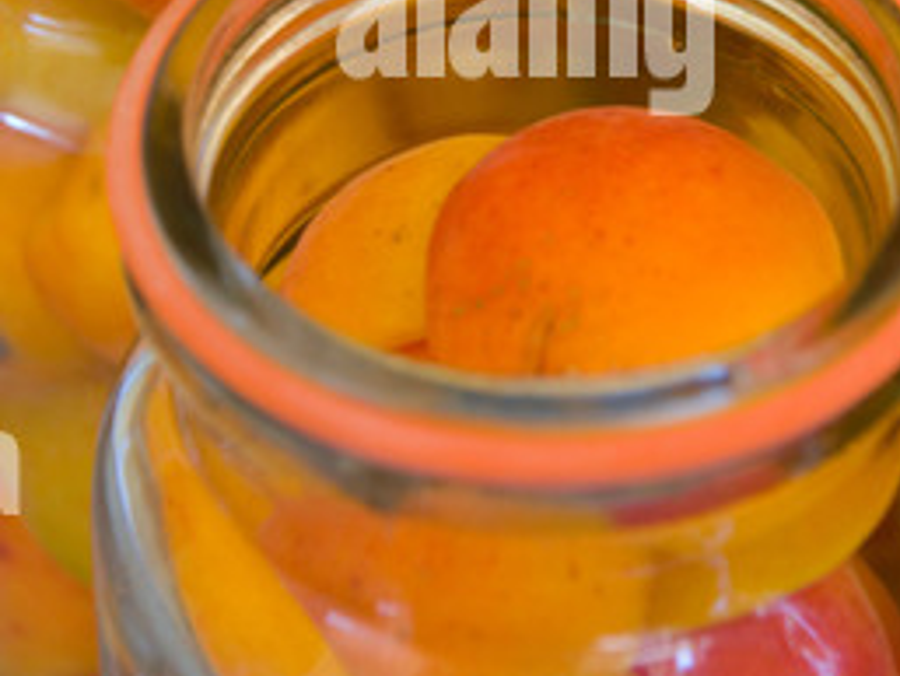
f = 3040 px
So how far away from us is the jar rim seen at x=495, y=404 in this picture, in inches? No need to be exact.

It's about 13 in away.

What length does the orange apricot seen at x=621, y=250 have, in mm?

I make the orange apricot seen at x=621, y=250 about 47 mm.

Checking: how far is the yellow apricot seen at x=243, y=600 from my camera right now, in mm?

Maybe 370 mm.

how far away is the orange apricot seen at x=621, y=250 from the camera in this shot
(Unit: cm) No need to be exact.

It's roughly 36 cm from the lens.

